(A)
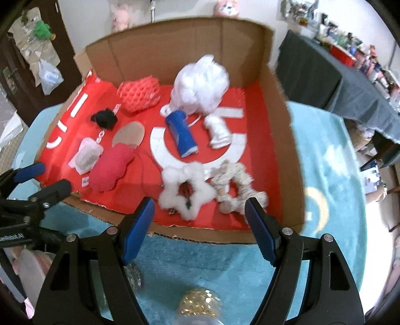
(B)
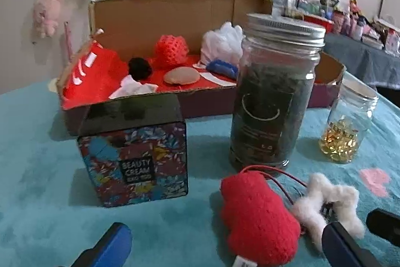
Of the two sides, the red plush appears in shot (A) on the left.
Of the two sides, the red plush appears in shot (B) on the right.
